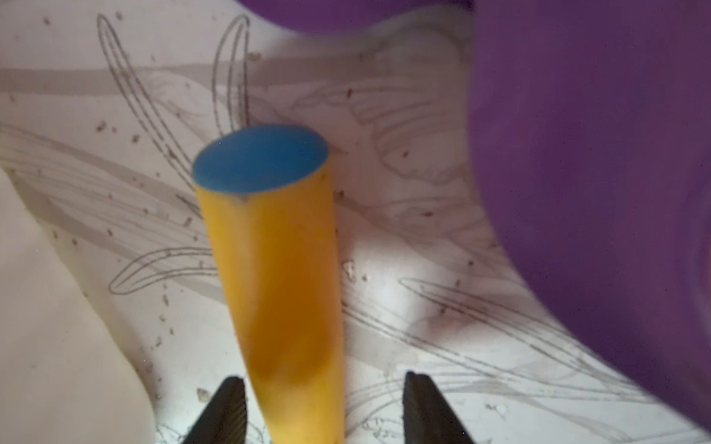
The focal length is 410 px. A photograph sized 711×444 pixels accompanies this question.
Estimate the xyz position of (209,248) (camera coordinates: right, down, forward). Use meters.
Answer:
(-0.038, 0.006, 0.103)

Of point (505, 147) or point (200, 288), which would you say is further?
point (200, 288)

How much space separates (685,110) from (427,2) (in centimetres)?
3.5

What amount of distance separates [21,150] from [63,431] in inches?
2.44

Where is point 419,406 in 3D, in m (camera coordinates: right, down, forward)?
(0.013, 0.034, 0.089)

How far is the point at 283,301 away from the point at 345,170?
0.029 meters

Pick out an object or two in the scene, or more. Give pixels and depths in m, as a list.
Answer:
- blue rake (277, 290): 0.074 m

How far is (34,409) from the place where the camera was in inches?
3.34

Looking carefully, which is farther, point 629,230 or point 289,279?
point 289,279

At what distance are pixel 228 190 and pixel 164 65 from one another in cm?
3.6

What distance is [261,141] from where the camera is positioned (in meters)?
0.072

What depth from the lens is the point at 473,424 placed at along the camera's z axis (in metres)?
0.122

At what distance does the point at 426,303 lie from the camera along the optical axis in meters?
0.103

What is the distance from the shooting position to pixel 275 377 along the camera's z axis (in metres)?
0.086

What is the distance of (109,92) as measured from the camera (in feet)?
0.277

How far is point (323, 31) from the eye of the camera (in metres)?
0.066

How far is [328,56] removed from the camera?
0.249ft

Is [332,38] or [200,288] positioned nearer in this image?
[332,38]
